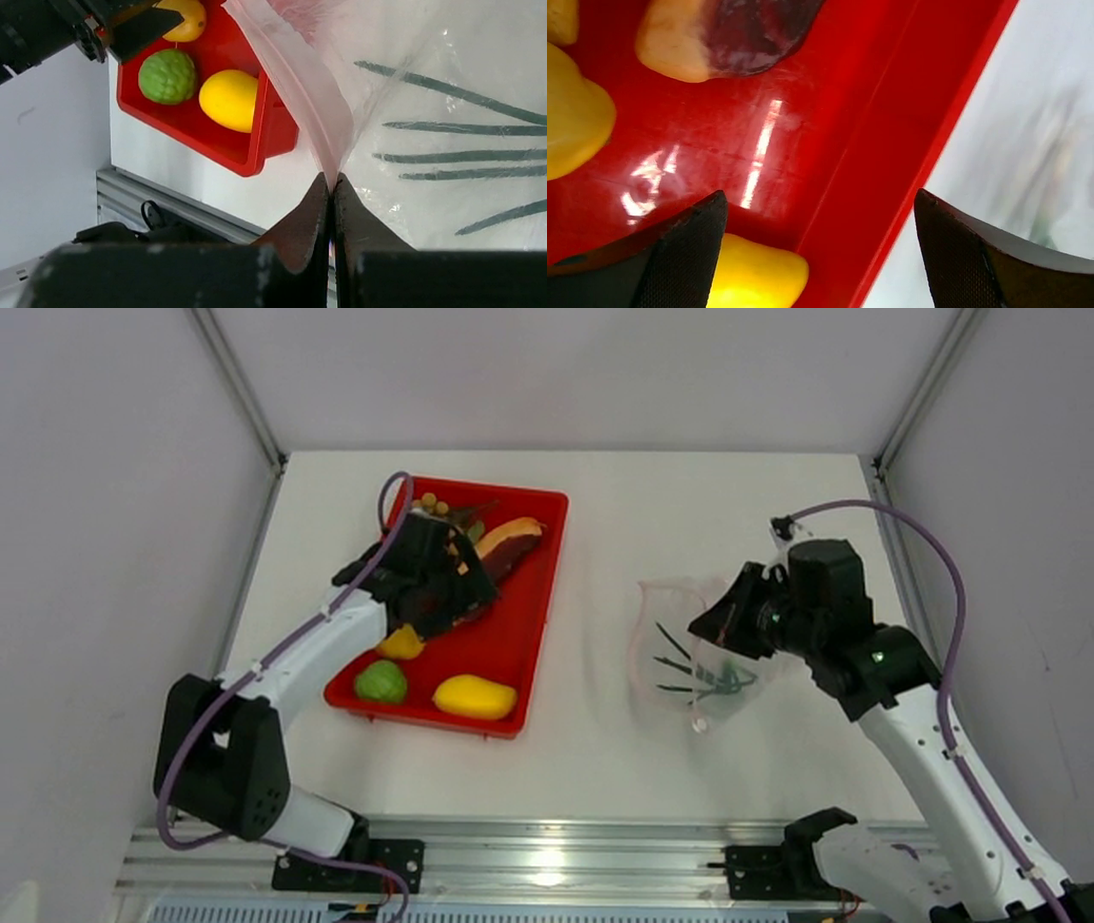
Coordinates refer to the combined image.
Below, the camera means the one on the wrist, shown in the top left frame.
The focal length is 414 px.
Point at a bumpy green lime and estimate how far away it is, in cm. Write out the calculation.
Location: (166, 76)
Opposite edges: (138, 77), (197, 77)
Size in the image = 197 - 138 = 59 px
Physical size ~ 7.3 cm
Distance = focal length * physical size / size in the image = 414 * 7.3 / 59 = 51.2 cm
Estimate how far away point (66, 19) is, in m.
0.328
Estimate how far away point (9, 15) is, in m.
0.321
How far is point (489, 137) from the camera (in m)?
0.349
